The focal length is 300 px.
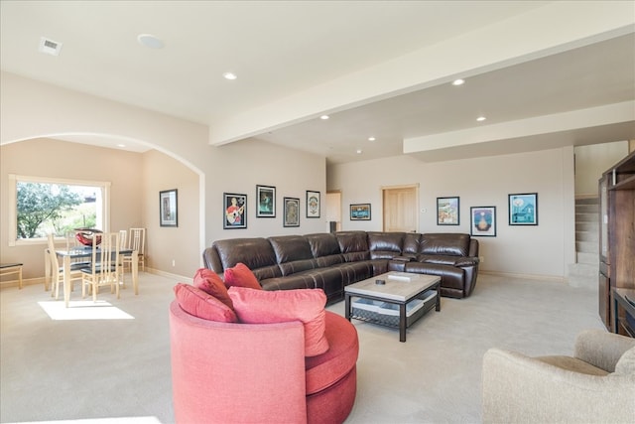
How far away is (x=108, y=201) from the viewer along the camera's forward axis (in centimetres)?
663

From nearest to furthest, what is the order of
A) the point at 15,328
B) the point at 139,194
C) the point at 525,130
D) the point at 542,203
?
the point at 15,328
the point at 525,130
the point at 542,203
the point at 139,194

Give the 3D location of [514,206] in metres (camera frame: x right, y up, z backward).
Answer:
(4.08, 0.12, -6.22)

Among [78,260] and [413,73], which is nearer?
[413,73]

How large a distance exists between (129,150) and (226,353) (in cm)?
705

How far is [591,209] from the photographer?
21.0 ft

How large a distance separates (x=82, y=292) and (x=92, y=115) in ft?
9.21

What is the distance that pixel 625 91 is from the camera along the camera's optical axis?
3.74m

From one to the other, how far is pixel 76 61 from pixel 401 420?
421cm

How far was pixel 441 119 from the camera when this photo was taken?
489cm

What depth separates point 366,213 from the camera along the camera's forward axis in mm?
8320

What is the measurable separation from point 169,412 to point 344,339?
121 centimetres

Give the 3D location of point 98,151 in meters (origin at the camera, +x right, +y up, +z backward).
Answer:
(-4.75, 1.31, -6.52)

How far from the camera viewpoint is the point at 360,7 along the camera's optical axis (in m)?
2.26

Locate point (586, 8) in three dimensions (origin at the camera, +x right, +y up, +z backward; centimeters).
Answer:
(194, 146, -216)

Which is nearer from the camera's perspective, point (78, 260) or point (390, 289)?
point (390, 289)

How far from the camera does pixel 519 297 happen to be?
4605 millimetres

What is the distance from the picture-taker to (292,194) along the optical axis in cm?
683

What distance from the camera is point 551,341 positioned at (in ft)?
9.74

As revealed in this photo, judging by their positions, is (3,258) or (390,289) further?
(3,258)

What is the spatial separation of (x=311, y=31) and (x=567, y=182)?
578 cm

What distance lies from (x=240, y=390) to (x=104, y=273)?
4.23m

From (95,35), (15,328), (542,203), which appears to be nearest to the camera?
(95,35)
